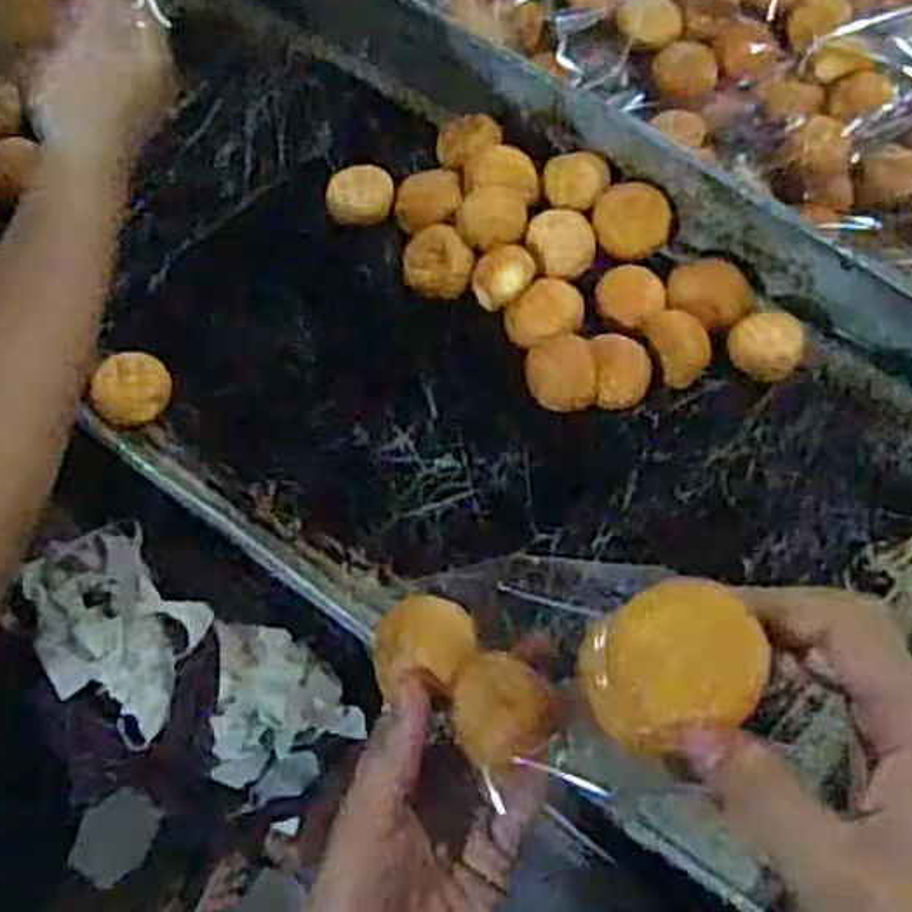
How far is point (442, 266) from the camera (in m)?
0.73
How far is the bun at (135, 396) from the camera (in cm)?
73.3
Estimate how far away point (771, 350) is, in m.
0.70
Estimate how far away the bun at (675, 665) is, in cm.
35.3
